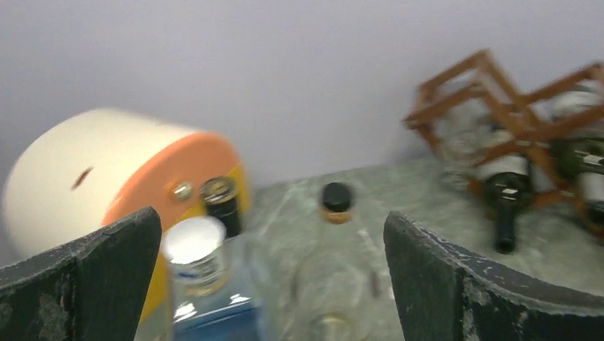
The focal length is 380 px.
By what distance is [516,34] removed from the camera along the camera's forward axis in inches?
26.78

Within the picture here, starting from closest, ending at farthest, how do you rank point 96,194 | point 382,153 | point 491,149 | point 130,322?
1. point 130,322
2. point 96,194
3. point 491,149
4. point 382,153

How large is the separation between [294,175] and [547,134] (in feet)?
1.346

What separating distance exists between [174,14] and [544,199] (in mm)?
595

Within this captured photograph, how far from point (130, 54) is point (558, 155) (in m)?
0.615

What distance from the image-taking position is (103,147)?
1.255 feet

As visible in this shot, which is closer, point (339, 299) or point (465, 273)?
point (465, 273)

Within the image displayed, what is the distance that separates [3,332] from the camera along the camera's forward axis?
6.4cm

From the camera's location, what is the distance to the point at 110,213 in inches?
13.05

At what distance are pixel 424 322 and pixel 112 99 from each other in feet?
1.937

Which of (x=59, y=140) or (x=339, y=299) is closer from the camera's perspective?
(x=339, y=299)

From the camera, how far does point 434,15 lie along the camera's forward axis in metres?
0.623

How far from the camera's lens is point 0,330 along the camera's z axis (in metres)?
0.063

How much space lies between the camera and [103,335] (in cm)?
10.0

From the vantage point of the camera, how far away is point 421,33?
635 mm

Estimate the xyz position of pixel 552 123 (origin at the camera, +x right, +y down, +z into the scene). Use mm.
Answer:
(333, -63, 518)

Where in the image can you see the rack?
(531,125)

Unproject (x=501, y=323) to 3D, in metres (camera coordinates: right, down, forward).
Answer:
(0.035, 0.027, 0.069)
